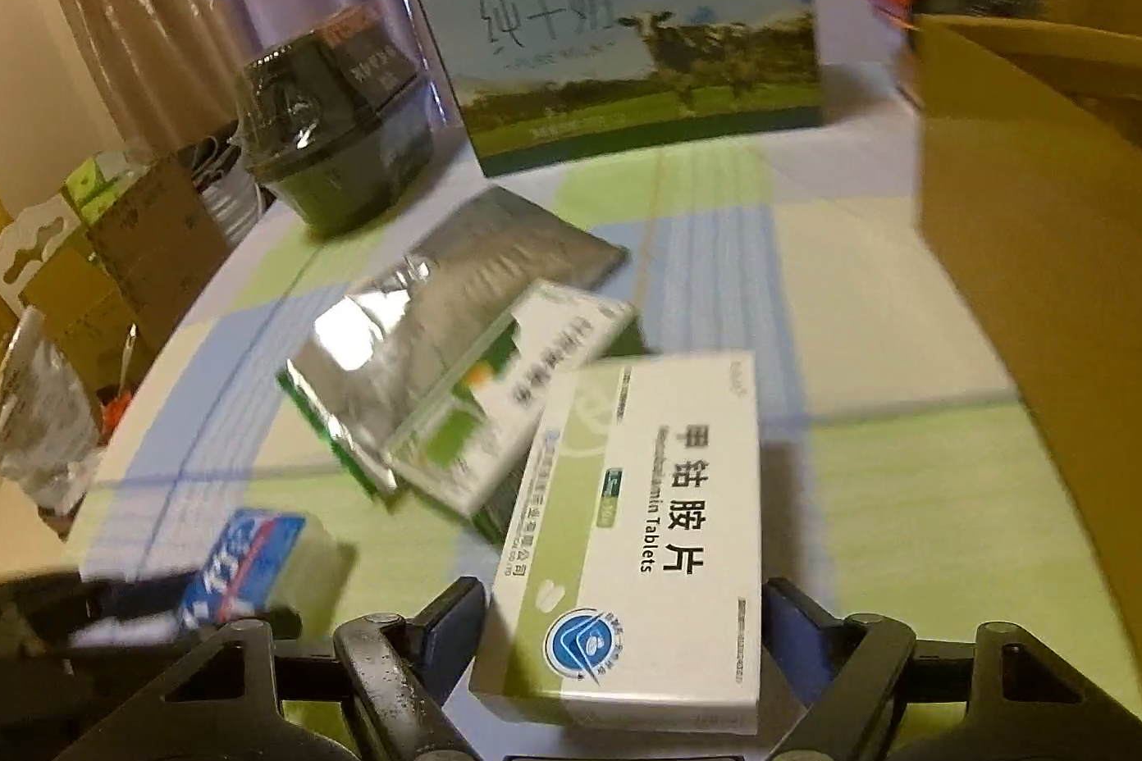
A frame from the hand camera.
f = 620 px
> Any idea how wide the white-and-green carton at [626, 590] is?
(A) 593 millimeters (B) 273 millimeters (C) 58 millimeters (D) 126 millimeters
C
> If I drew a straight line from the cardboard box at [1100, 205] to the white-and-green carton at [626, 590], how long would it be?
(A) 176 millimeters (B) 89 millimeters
A
